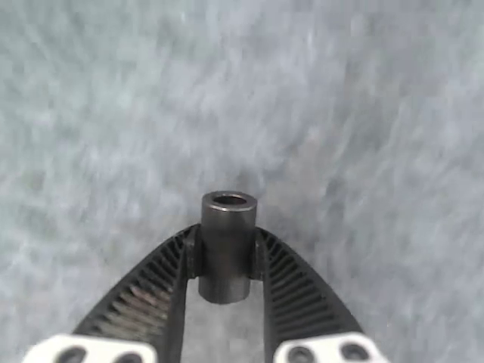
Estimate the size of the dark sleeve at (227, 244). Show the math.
Actual size ≈ 3.8 cm
Edge pixels: (224, 304), (230, 190)
Size in the image = sqrt((230 - 224)^2 + (304 - 190)^2) = 114 px
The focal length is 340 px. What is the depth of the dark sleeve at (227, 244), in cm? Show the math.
Distance from the camera = focal length * actual size / size in the image = 340 * 3.8 / 114 = 11.3 cm
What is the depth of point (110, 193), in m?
0.125
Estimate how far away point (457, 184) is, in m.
0.146
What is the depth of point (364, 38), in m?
0.135
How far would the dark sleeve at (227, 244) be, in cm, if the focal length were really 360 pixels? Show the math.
Distance from the camera = focal length * actual size / size in the image = 360 * 3.8 / 114 = 12.0 cm
